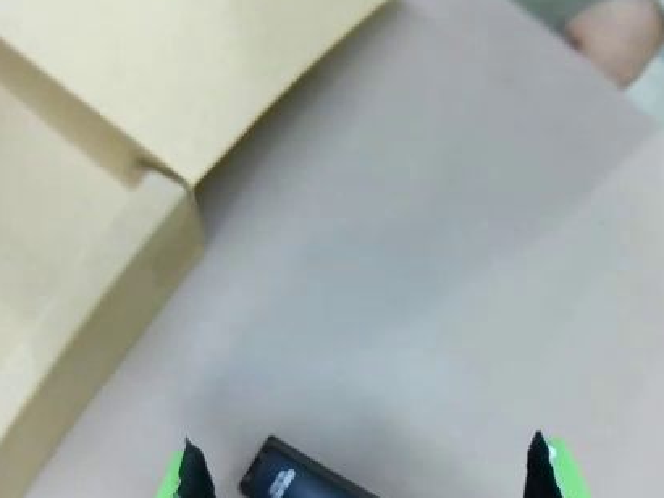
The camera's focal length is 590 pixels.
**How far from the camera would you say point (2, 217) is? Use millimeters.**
About 293mm

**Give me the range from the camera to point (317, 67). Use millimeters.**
About 338mm

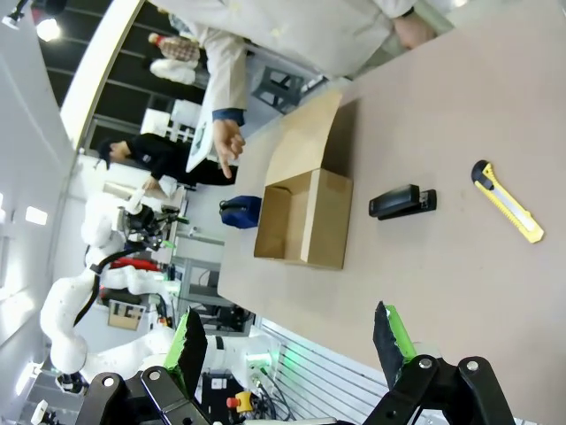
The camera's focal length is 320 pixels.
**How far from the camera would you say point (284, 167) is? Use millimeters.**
About 740mm

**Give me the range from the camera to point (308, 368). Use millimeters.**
About 861mm

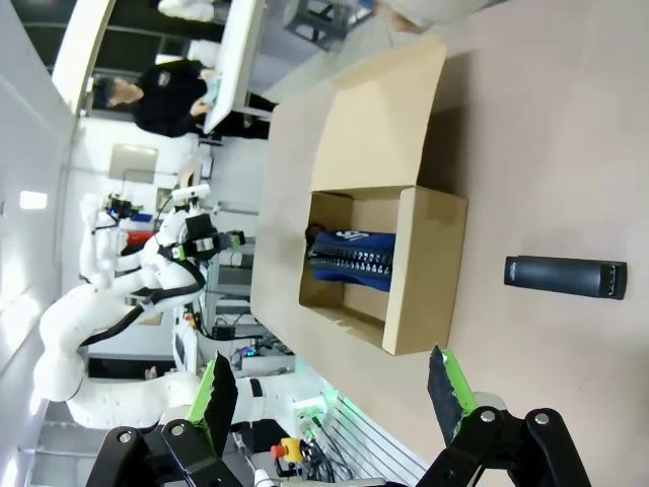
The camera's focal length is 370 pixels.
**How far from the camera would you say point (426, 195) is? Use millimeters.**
About 379mm

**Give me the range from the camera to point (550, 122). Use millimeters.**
About 311mm

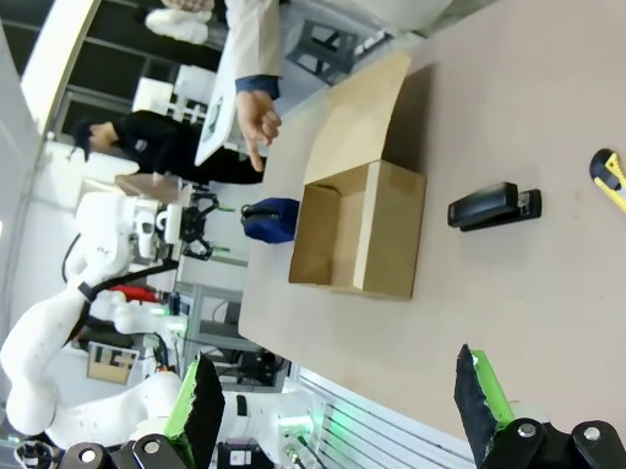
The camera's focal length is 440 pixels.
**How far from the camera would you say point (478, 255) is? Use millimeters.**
About 523mm

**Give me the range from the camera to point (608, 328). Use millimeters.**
About 349mm

